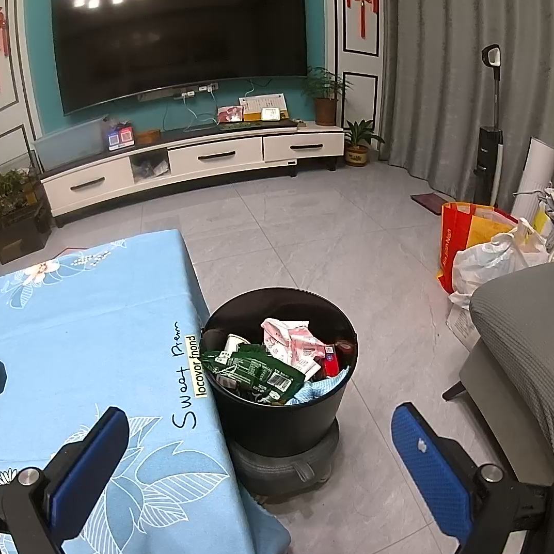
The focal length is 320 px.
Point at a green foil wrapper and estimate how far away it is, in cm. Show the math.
Location: (254, 372)
Edges: (222, 351), (290, 398)
Apparent size = sqrt((290 - 222)^2 + (398 - 351)^2) = 83 px
Physical size ≈ 11.0 cm
Depth = focal length * physical size / apparent size = 320 * 11.0 / 83 = 42.4 cm
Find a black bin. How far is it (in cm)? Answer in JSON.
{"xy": [278, 426], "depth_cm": 39.1}
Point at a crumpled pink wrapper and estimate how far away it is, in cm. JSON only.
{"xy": [293, 338], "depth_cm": 48.2}
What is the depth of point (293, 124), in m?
1.820
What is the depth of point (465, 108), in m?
1.394
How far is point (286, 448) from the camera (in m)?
0.450
